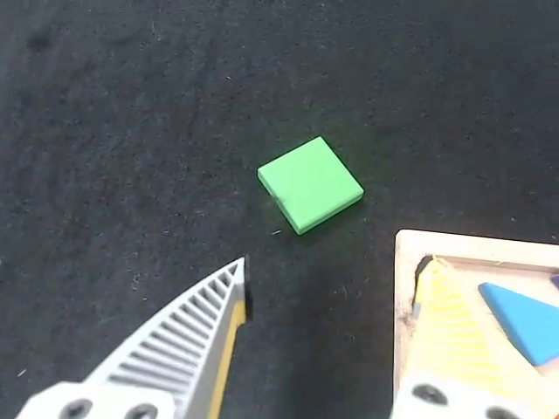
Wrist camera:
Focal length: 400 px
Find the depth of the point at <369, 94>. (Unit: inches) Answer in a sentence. As far as I can tell, the point at <369, 94> is 8.0 inches from the camera.
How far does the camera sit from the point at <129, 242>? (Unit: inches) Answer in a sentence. In camera coordinates, the point at <129, 242> has a depth of 6.9 inches.
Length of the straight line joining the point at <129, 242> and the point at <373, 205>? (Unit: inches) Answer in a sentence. From the point at <129, 242> to the point at <373, 205> it is 4.3 inches.
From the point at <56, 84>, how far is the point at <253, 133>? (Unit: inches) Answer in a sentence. The Euclidean distance from the point at <56, 84> to the point at <253, 133> measures 4.3 inches.
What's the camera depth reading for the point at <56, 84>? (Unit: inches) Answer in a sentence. The distance from the camera to the point at <56, 84> is 8.3 inches.
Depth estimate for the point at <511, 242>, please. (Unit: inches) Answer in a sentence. From the viewpoint of this photo, the point at <511, 242> is 6.6 inches away.
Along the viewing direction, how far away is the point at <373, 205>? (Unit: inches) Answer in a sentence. The picture puts the point at <373, 205> at a depth of 7.0 inches.
